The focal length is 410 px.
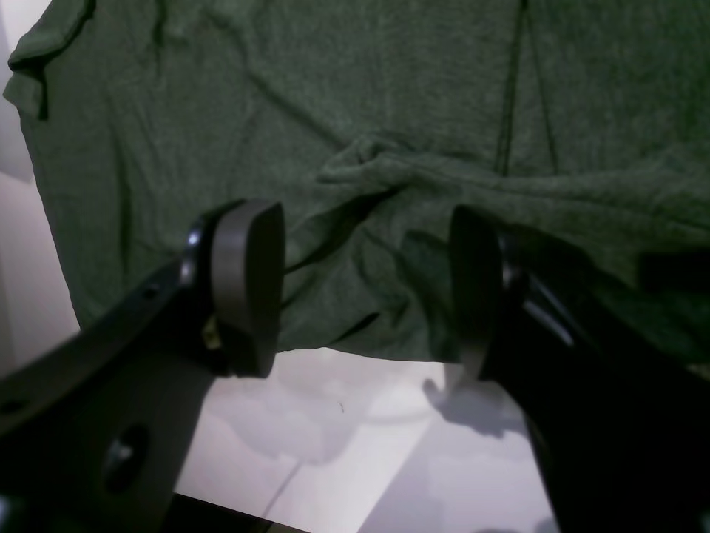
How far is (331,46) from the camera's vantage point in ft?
0.676

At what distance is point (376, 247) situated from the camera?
19.5 cm

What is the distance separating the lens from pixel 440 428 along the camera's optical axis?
0.213 meters

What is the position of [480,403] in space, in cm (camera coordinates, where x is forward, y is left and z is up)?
(19.8, -6.2, -6.7)

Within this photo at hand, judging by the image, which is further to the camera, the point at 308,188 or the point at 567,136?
the point at 308,188

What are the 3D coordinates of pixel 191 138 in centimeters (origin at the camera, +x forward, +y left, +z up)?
(28.2, 11.3, 8.8)

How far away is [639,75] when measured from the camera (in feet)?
0.455

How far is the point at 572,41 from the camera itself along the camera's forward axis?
0.484ft

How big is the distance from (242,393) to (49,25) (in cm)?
37.7

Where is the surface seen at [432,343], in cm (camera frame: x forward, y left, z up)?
(19.7, -3.8, -3.7)

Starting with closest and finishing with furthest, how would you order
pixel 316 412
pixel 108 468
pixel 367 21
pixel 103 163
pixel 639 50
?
pixel 108 468 → pixel 639 50 → pixel 367 21 → pixel 316 412 → pixel 103 163

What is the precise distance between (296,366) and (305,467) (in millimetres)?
73

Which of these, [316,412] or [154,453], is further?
[316,412]

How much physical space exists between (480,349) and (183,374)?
6.4cm

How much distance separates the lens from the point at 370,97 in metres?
0.198

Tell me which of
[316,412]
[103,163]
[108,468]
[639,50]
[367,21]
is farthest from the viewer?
[103,163]

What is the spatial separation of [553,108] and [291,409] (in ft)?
0.762

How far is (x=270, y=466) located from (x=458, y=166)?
0.255 meters

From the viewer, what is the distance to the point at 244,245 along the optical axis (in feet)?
0.282

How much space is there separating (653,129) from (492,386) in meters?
0.125

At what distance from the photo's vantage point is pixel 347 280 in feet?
0.679

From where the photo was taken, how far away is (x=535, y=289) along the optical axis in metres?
0.078

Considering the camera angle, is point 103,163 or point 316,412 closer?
point 316,412
